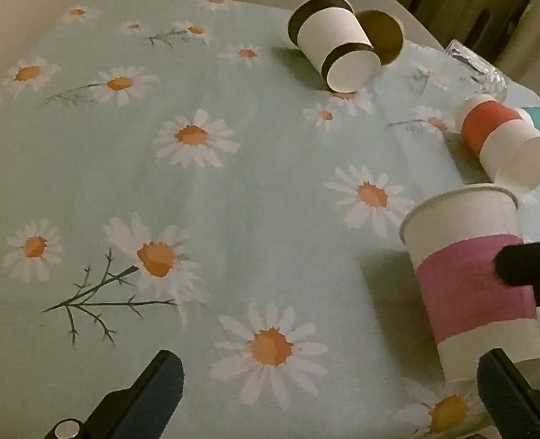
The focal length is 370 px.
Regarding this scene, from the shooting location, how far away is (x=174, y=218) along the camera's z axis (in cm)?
20.6

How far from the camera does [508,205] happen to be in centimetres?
16.1

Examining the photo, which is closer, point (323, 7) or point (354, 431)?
point (354, 431)

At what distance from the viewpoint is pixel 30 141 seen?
0.224 meters

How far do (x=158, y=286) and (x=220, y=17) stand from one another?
1.172 feet

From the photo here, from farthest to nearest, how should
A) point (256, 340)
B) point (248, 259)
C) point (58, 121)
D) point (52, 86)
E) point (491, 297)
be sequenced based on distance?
point (52, 86)
point (58, 121)
point (248, 259)
point (256, 340)
point (491, 297)

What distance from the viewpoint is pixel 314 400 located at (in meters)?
0.155

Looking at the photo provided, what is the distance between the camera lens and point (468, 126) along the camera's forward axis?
305 millimetres

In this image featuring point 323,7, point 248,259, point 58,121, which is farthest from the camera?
point 323,7

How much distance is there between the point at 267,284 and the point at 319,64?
22.1 cm

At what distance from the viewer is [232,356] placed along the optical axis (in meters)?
0.163

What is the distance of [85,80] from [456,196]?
30.0cm

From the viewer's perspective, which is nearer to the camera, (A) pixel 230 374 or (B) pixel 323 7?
(A) pixel 230 374

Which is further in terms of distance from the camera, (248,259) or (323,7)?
(323,7)

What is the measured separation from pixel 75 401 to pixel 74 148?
0.164 m

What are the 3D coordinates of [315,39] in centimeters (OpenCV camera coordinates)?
(3.7, -17.0, 31.5)

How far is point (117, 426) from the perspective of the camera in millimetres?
74

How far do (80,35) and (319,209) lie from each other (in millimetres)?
332

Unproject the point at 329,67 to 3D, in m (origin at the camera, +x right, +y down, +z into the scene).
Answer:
(0.048, -0.135, 0.303)

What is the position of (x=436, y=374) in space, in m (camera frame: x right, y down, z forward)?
(0.088, 0.083, 0.171)

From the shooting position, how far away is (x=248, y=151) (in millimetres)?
254

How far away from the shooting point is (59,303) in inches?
6.35

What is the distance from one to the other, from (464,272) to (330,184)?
11.8cm
